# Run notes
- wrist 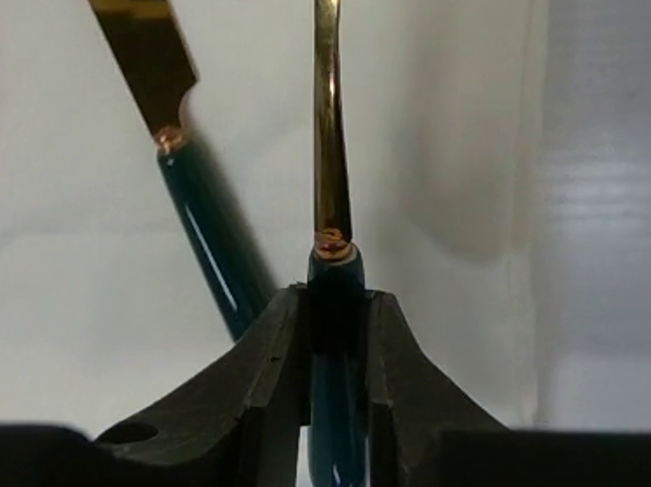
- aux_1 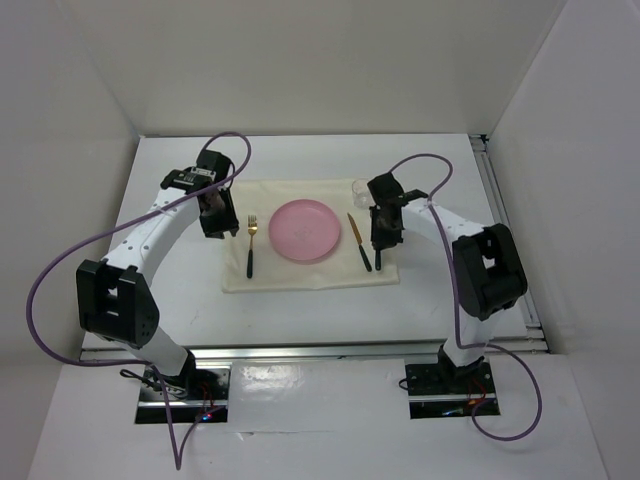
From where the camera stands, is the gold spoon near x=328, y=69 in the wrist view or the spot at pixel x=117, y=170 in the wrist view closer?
gold spoon near x=328, y=69 in the wrist view
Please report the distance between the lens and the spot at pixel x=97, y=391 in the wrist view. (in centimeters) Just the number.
21.8
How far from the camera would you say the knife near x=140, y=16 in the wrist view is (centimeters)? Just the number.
15.6
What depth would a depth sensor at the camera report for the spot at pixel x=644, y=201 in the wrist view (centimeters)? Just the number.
16.5
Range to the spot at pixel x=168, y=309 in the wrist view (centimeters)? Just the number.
19.8
